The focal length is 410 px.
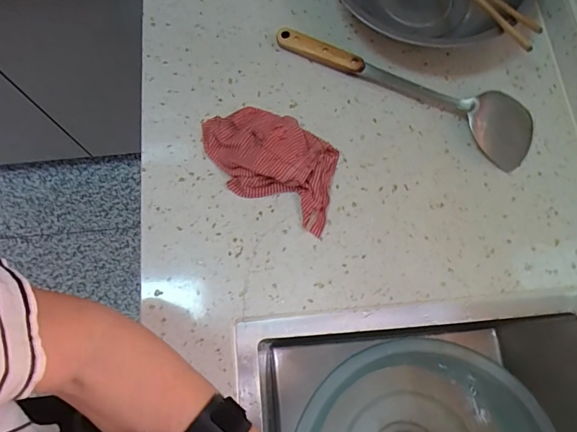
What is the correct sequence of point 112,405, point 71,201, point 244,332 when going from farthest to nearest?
1. point 71,201
2. point 244,332
3. point 112,405

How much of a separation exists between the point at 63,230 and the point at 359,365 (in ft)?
3.77

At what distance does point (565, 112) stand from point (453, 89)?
15.5 cm

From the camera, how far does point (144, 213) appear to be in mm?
524

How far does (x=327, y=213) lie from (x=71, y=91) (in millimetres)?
787

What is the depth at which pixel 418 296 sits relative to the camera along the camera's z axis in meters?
0.49

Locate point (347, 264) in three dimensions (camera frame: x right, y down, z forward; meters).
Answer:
(0.072, 0.059, 0.501)

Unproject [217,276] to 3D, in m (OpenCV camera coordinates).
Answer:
(-0.086, 0.073, 0.496)

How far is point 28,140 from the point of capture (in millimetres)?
1199

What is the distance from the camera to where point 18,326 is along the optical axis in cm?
24.3

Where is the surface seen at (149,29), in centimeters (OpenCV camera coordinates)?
(-21.1, -28.4, 62.7)

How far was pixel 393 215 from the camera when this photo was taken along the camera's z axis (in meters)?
0.52

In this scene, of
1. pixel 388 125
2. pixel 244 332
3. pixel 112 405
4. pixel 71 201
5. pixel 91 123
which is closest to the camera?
pixel 112 405

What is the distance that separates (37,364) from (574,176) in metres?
0.61

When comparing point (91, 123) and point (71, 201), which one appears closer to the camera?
point (91, 123)

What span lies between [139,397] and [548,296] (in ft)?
1.54

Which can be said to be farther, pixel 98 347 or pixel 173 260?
pixel 173 260

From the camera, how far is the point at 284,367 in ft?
2.16

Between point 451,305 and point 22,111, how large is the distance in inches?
43.53

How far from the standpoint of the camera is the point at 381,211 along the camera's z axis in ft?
1.70

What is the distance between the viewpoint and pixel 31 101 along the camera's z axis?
101.2cm

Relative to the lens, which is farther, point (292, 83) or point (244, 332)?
point (292, 83)

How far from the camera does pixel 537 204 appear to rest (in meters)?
0.52
